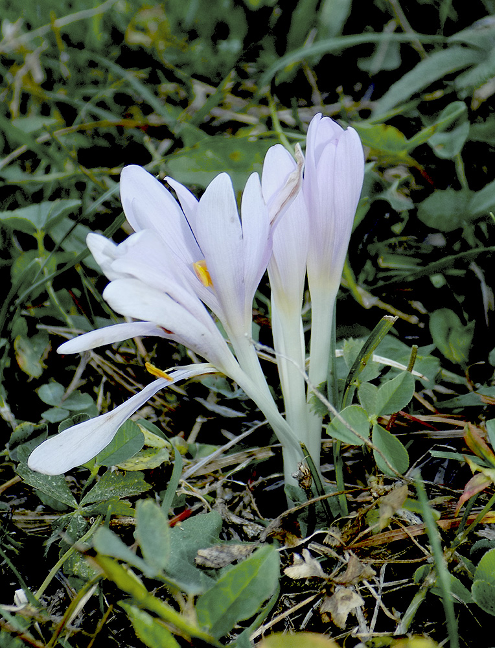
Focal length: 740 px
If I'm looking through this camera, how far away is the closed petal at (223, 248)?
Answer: The closed petal at (223, 248) sits about 19.4cm away.
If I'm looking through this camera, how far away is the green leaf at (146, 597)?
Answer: The green leaf at (146, 597) sits about 16.1cm away.
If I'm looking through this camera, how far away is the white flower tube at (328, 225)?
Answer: The white flower tube at (328, 225) sits about 21.1cm away.
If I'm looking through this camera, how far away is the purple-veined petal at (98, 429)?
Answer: The purple-veined petal at (98, 429) sits about 20.1cm away.
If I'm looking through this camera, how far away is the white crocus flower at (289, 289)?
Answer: The white crocus flower at (289, 289) sits about 21.6cm away.
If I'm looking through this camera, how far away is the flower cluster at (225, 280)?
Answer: The flower cluster at (225, 280) sits about 19.9cm away.
